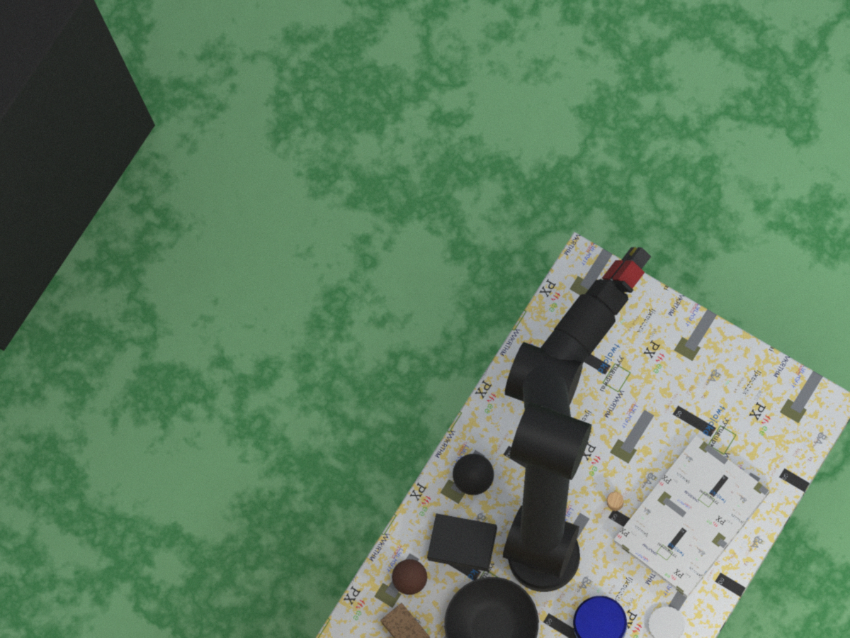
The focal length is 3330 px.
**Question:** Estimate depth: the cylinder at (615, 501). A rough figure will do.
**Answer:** 17 feet

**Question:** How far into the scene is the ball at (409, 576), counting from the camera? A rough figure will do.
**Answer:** 17 feet

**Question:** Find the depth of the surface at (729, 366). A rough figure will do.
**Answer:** 18 feet

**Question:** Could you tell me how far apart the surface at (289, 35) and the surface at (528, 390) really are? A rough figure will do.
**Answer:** 5 feet

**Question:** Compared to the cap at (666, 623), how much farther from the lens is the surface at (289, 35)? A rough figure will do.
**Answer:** 3 feet

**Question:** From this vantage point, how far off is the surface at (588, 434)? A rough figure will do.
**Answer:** 16 feet

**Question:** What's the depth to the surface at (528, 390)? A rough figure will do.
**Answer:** 16 feet

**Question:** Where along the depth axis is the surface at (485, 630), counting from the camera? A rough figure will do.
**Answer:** 17 feet

